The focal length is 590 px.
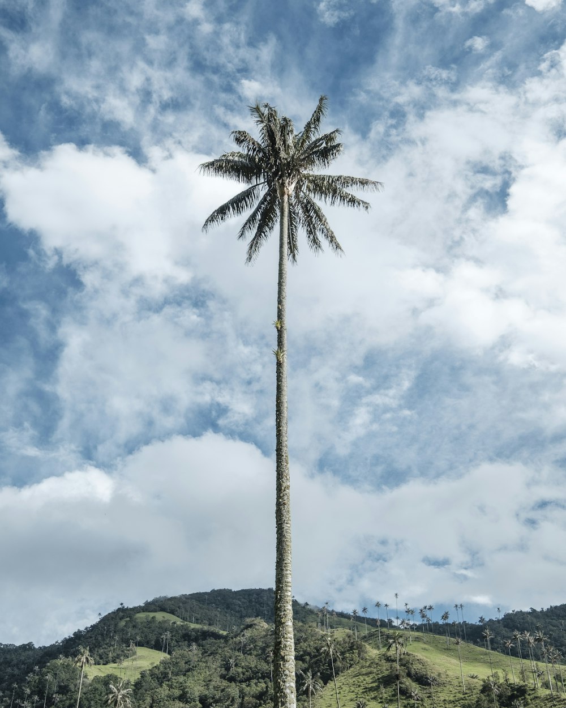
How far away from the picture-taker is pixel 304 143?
82.3 ft

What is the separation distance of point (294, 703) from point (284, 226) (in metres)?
16.4

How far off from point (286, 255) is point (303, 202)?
443cm

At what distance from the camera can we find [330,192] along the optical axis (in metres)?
27.1

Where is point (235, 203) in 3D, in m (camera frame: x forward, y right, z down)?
(26.70, -2.15, -6.85)

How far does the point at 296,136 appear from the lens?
25234mm

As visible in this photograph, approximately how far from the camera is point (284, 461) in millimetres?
18750

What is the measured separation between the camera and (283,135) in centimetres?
2462

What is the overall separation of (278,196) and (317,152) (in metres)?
2.52

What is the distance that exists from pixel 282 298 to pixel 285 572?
9.81 meters

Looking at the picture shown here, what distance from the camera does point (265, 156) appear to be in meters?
24.9

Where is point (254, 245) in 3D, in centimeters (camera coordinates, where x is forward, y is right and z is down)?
(2677, -128, -493)

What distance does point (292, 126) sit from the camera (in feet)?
82.2

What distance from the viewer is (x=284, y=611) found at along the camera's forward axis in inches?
655

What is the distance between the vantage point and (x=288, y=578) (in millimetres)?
17156

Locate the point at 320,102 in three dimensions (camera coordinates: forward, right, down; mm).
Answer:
(26156, 1674, -11167)
